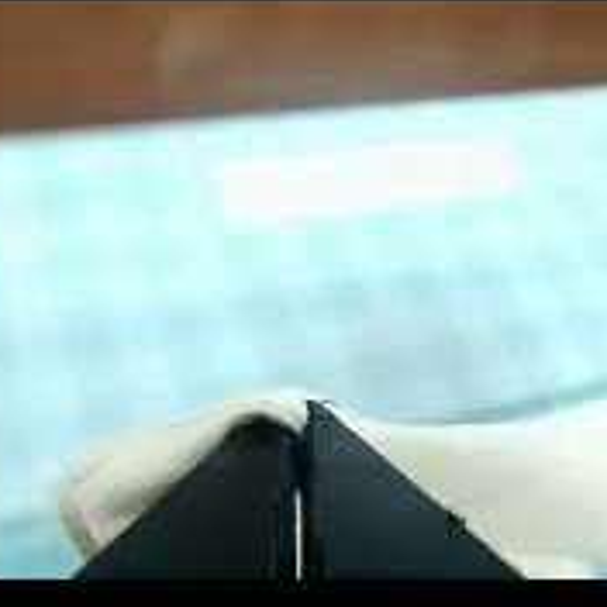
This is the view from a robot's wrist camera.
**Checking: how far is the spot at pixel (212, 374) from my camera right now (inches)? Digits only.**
27.5

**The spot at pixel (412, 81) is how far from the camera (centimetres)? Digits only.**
98.3

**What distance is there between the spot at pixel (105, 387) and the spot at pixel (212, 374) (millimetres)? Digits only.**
88

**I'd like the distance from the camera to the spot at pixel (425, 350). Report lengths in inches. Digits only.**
30.1

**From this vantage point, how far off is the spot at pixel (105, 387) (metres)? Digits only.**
0.667

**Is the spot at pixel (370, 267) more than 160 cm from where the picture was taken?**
no

